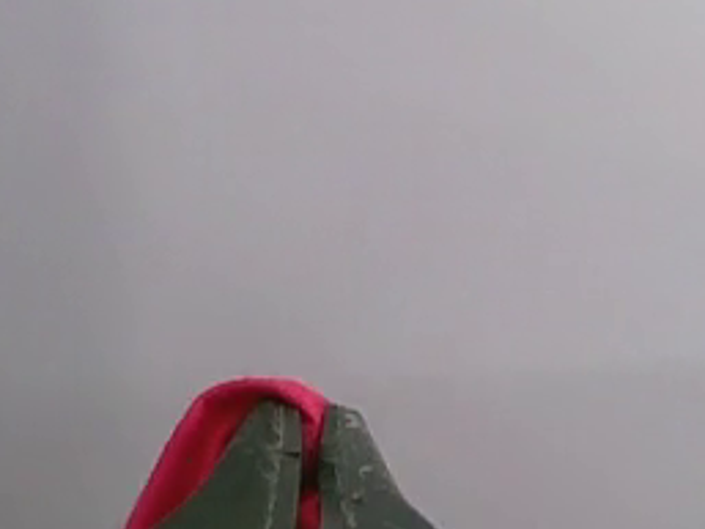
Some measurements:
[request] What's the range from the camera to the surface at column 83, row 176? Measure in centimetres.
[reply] About 67.9 cm
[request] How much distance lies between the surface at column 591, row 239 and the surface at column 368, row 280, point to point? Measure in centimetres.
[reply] About 15.5 cm
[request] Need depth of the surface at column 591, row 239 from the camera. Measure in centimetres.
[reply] About 73.9 cm
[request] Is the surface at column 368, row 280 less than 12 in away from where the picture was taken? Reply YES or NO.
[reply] NO
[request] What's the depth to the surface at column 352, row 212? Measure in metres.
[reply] About 0.711 m
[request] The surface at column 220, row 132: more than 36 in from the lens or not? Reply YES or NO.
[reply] NO
